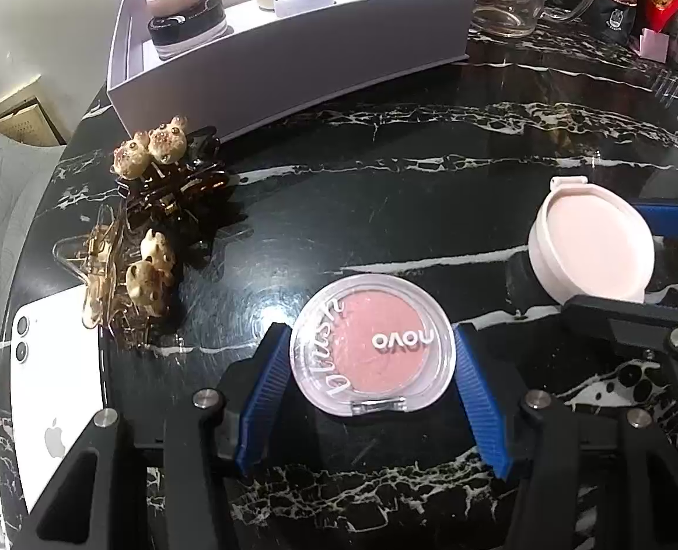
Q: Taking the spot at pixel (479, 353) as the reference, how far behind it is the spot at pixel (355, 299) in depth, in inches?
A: around 1.1in
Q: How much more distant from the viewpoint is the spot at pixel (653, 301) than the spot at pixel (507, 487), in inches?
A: around 0.8in
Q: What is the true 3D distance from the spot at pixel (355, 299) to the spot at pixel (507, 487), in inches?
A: around 3.6in
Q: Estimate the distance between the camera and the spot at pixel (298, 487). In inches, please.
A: around 4.3in
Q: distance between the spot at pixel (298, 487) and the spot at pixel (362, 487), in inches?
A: around 0.9in
